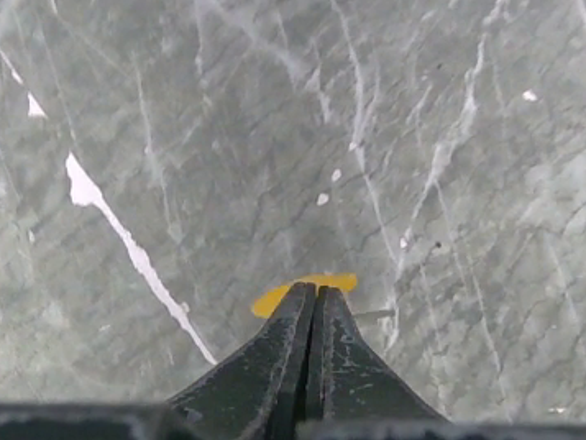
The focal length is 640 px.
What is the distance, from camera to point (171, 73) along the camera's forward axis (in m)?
0.257

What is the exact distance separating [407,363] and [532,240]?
0.223 ft

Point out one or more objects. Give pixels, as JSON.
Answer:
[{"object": "tan-gold key", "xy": [271, 301]}]

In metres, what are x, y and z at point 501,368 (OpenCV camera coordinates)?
(0.079, 0.056, 0.237)

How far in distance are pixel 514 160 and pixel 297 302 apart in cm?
15.5

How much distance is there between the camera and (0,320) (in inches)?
9.68

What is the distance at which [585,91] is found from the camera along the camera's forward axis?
251 millimetres

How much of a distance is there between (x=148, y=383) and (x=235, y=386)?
6.47 inches

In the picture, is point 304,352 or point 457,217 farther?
point 457,217

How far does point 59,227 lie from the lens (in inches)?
9.85

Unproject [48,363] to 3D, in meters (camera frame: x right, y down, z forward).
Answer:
(-0.090, 0.053, 0.243)

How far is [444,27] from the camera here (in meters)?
0.257

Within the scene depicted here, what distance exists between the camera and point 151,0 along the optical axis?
0.859 feet

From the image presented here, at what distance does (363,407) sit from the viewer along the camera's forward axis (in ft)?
0.261

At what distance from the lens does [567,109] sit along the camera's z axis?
25.0cm

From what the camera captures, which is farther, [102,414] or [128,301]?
[128,301]

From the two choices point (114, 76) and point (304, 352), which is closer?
point (304, 352)

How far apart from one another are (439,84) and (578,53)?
0.060m
